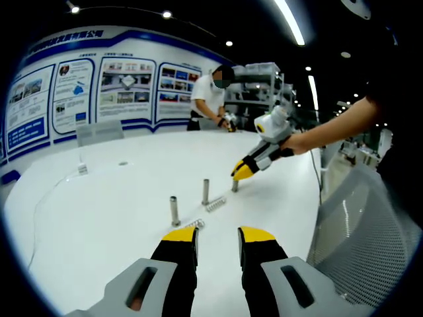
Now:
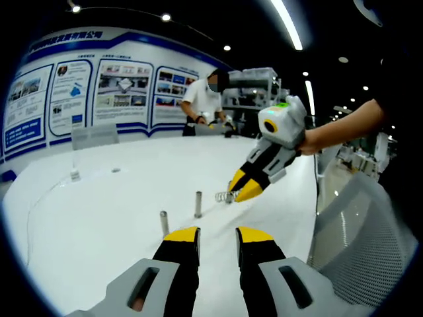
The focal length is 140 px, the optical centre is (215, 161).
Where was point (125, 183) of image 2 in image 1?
[133, 175]
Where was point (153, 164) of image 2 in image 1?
[159, 157]
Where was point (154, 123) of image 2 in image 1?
[158, 119]
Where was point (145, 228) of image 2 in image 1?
[154, 216]
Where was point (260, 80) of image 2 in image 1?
[263, 75]
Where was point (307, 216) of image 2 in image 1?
[310, 206]
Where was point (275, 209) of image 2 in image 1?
[279, 197]
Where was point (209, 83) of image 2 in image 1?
[214, 79]
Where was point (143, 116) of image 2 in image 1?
[147, 112]
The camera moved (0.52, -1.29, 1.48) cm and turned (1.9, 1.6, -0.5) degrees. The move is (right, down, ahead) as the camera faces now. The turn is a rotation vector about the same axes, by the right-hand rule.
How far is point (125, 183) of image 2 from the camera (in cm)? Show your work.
Match in image 1: (133, 175)
Lens distortion: too large to triangulate
Estimated depth: about 35.9 cm
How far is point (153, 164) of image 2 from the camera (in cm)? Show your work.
Match in image 1: (159, 157)
Lens distortion: too large to triangulate
Estimated depth: about 54.6 cm
